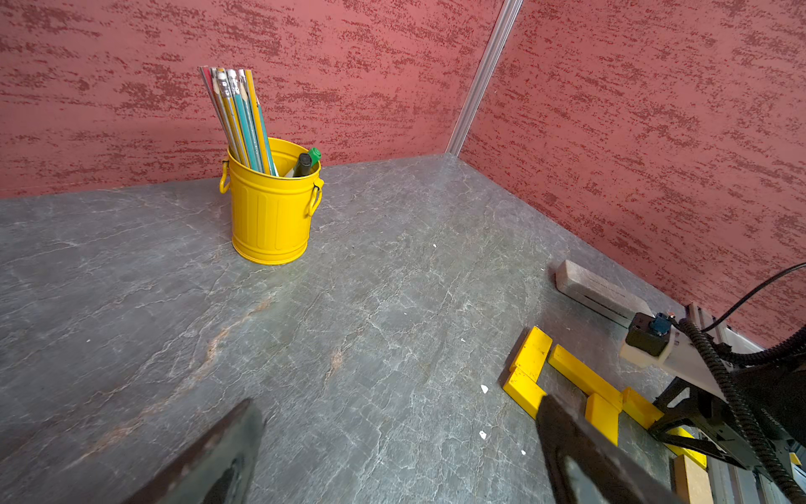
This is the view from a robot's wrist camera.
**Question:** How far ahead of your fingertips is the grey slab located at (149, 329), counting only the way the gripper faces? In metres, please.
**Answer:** The grey slab located at (149, 329): 0.137 metres.

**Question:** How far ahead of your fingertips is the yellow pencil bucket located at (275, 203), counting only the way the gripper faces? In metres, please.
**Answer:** The yellow pencil bucket located at (275, 203): 0.233 metres.

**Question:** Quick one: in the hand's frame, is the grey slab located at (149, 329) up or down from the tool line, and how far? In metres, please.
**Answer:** The gripper should go 0.090 metres down.

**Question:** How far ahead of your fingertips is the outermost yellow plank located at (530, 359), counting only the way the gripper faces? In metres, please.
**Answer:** The outermost yellow plank located at (530, 359): 0.202 metres.

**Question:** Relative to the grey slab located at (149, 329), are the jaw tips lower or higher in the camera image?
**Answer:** In the camera image, the jaw tips appear lower than the grey slab located at (149, 329).

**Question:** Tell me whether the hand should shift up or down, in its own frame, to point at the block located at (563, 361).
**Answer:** Move down.

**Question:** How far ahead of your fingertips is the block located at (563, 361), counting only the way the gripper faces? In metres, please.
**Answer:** The block located at (563, 361): 0.213 metres.

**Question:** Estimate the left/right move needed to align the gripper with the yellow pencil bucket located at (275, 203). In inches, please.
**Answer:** Best guess: 5.3 inches to the left.

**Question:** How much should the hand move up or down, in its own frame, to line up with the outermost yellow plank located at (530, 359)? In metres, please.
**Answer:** The gripper should go 0.195 metres down.

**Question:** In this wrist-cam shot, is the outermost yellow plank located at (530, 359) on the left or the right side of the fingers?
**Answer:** Looks like right.

